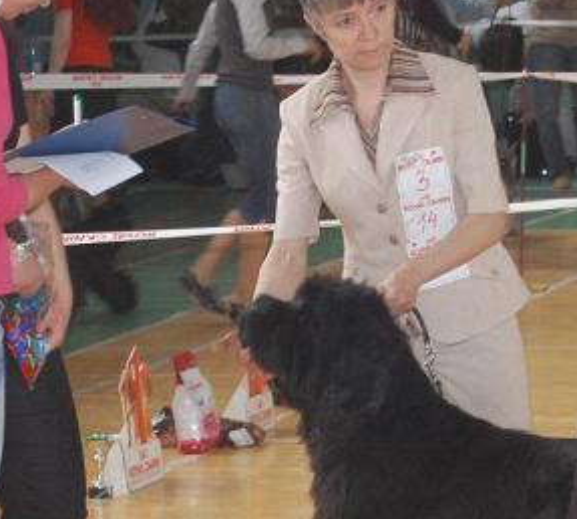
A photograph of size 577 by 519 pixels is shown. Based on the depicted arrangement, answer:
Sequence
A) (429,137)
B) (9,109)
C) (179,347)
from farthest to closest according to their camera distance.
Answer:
1. (179,347)
2. (429,137)
3. (9,109)

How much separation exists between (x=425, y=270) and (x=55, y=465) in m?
0.79

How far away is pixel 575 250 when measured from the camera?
13467mm

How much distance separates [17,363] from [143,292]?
25.8ft

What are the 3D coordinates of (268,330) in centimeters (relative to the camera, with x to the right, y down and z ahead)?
(-4, 13, 426)

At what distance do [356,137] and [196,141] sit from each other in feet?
36.3

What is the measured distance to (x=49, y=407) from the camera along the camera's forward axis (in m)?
4.39

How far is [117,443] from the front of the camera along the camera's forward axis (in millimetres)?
7301

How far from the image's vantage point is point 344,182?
4578 mm

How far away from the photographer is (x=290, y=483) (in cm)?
744

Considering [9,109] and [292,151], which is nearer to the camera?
[9,109]

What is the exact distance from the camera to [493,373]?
4586mm

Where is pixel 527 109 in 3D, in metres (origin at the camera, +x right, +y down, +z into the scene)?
(1.62, -1.02, 15.87)

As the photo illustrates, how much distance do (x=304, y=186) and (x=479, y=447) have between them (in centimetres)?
72

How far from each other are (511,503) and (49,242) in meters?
0.97

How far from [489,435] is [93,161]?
889mm

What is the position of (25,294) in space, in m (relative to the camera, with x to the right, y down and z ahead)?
(-0.46, 0.06, 4.13)

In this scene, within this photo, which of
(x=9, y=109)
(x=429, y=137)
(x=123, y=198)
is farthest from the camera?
(x=123, y=198)

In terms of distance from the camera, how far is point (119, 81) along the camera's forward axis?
12.0 meters

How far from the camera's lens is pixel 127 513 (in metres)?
7.04

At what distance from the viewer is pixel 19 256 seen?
4.04 metres

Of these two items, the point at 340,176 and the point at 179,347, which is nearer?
the point at 340,176

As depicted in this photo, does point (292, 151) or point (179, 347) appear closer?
point (292, 151)
